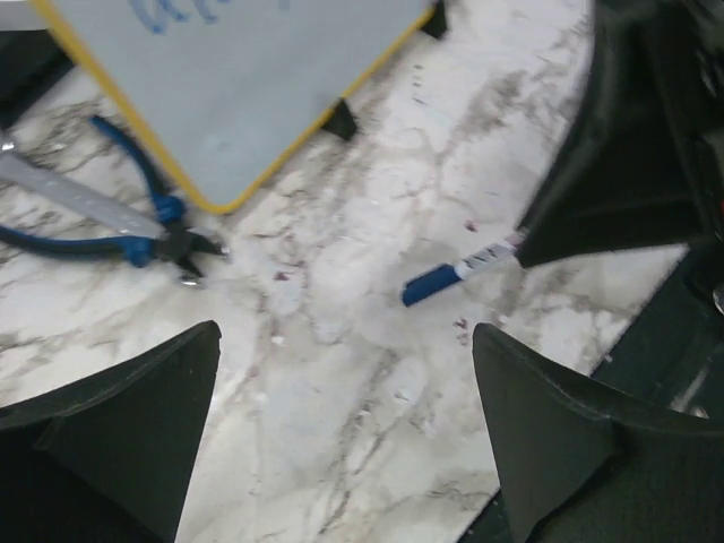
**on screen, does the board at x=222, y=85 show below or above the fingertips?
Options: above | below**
above

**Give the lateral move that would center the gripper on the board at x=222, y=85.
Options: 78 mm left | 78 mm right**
78 mm left

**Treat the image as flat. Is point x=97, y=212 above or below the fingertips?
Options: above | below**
above

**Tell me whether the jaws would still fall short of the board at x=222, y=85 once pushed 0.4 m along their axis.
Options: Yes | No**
No

